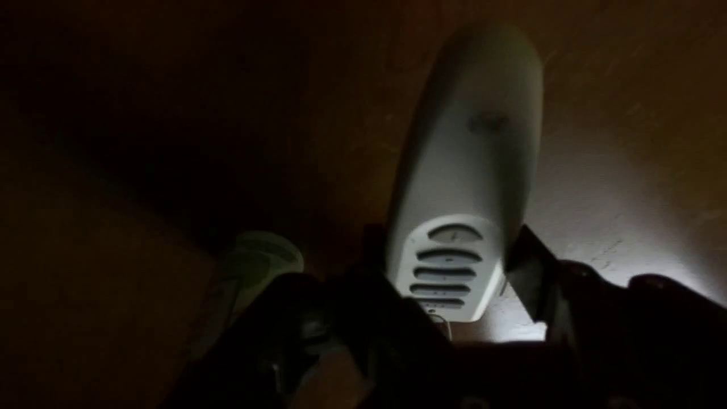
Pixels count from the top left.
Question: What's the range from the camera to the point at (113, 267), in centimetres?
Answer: Estimated at 29.0 cm.

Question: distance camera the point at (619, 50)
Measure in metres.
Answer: The depth is 0.189 m.

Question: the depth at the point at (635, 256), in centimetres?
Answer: Roughly 27.6 cm.

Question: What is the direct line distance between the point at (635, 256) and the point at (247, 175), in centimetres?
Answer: Somewhere around 25.4 cm.

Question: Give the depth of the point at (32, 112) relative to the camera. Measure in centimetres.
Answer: Roughly 21.6 cm from the viewpoint.

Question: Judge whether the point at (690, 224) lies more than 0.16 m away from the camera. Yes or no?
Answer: Yes

